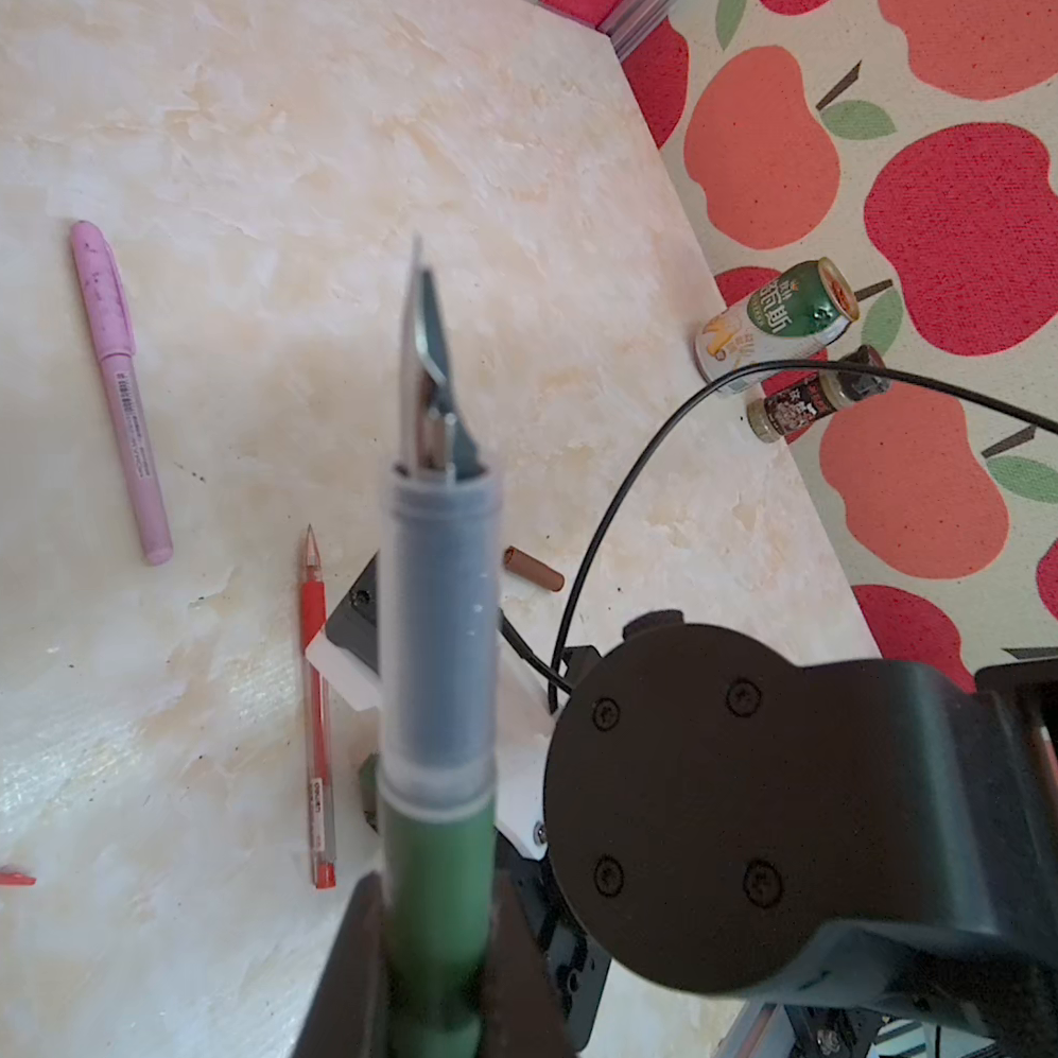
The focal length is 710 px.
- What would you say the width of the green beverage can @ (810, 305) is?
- Approximately 59 mm.
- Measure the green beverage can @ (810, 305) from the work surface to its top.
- Approximately 116 mm.
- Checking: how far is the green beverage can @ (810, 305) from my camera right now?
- Approximately 550 mm.
